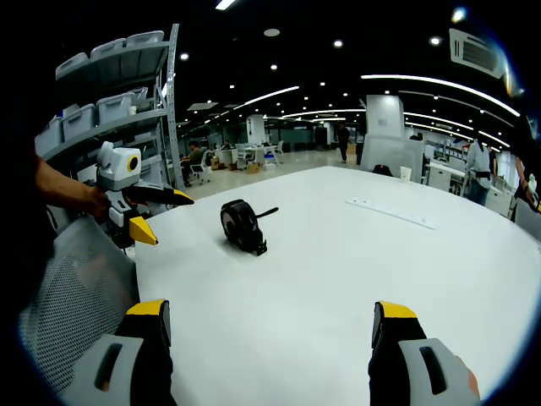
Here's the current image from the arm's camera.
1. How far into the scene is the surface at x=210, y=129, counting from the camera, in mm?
5393
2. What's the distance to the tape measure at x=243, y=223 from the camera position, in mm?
310
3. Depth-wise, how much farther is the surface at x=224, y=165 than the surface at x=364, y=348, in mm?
5037
